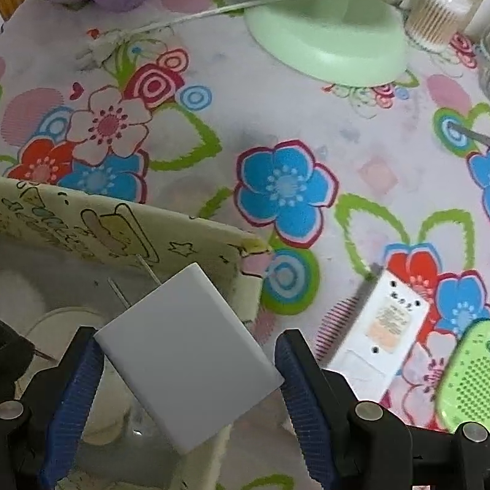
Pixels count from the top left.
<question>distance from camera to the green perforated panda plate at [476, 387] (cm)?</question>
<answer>20.4 centimeters.</answer>
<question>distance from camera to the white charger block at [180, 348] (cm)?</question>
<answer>10.6 centimeters.</answer>
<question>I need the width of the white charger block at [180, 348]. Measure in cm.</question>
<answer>Roughly 3.8 centimeters.</answer>
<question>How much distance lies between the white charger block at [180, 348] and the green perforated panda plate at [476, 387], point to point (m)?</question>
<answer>Estimated: 0.248 meters.</answer>
